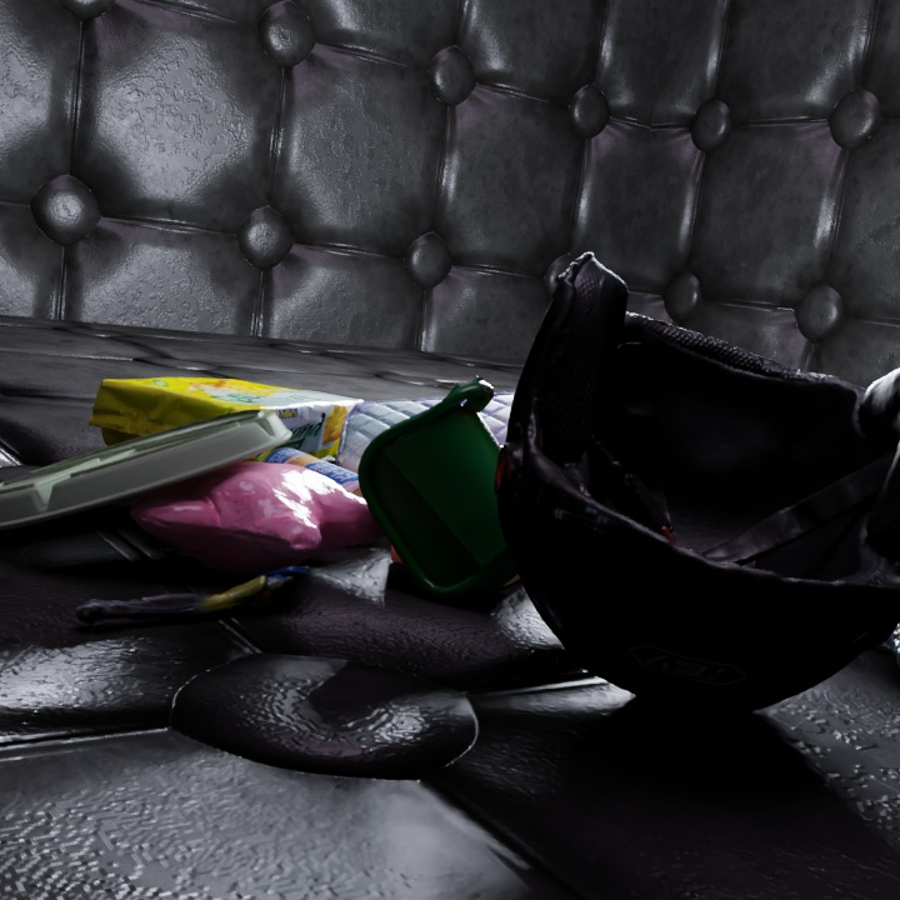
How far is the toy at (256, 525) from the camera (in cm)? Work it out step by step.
Edge pixels: (131, 508), (380, 540)
Real size ≈ 17.6 cm
Size in pixels = sqrt((380 - 131)^2 + (540 - 508)^2) = 251 px
Focal length ≈ 1150 px
Distance = focal length * real size / size in pixels = 1150 * 17.6 / 251 = 80.6 cm
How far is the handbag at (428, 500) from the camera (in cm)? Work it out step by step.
Edge pixels: (458, 384), (484, 594)
Real size ≈ 14.6 cm
Size in pixels = sqrt((484 - 458)^2 + (594 - 384)^2) = 212 px
Distance = focal length * real size / size in pixels = 1150 * 14.6 / 212 = 79.2 cm
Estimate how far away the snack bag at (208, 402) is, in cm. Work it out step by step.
Edge pixels: (93, 405), (346, 423)
Real size ≈ 23.5 cm
Size in pixels = sqrt((346 - 93)^2 + (423 - 405)^2) = 254 px
Distance = focal length * real size / size in pixels = 1150 * 23.5 / 254 = 106.4 cm
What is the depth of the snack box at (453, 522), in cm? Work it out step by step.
Edge pixels: (445, 428), (445, 597)
Real size ≈ 12.8 cm
Size in pixels = 597 - 428 = 169 px
Distance = focal length * real size / size in pixels = 1150 * 12.8 / 169 = 87.1 cm
